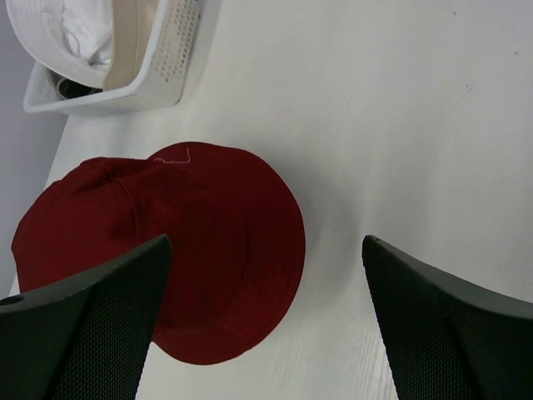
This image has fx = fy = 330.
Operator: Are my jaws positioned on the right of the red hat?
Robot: Yes.
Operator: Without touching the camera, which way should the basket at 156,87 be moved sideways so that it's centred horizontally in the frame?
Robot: Right.
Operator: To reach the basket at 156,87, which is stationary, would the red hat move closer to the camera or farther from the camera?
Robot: Farther.
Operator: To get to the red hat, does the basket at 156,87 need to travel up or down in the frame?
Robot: Down.
